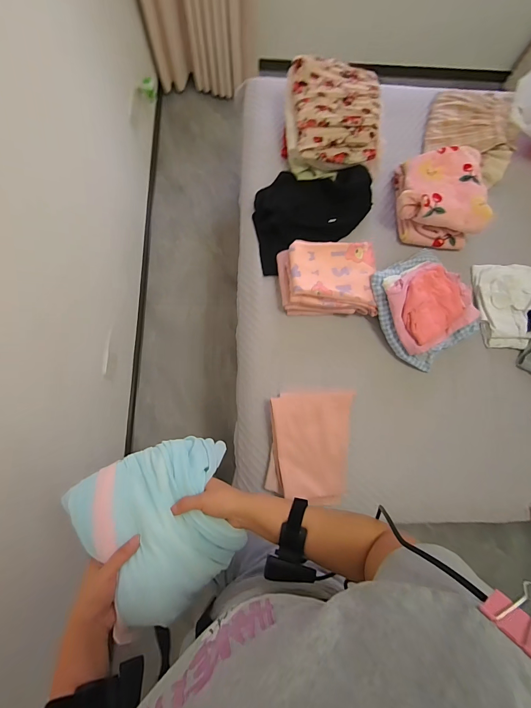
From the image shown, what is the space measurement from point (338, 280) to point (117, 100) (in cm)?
113.2

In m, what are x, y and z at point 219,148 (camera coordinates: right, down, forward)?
(-0.244, -1.086, 1.690)

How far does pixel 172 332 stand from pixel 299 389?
2.518ft

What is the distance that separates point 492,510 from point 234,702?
3.137 ft

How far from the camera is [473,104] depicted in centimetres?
104.3

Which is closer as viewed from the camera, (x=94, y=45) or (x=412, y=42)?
(x=94, y=45)

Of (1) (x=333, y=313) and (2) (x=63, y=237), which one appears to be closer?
(1) (x=333, y=313)

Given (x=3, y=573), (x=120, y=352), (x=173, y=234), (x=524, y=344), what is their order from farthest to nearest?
(x=173, y=234) → (x=120, y=352) → (x=524, y=344) → (x=3, y=573)

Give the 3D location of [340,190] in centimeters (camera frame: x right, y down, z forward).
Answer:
(23.1, -49.9, 97.8)

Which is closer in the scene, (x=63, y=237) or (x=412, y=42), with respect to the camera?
(x=63, y=237)

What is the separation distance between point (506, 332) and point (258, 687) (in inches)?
41.28

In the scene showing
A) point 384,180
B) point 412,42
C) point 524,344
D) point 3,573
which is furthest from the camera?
point 412,42

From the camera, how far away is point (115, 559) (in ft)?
1.529

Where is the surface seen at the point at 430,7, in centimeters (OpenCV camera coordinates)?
(84.5, -177.1, 163.9)

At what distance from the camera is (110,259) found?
120.2 centimetres

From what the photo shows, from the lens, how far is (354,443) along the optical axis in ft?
2.916

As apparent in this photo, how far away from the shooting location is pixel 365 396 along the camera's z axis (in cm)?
90.1

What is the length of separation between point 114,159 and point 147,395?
929 millimetres

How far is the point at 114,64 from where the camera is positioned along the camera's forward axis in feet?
3.839

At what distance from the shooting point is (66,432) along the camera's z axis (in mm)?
977

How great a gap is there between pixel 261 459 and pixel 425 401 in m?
0.490

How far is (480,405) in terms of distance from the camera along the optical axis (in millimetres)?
913

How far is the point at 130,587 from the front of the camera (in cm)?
45.8
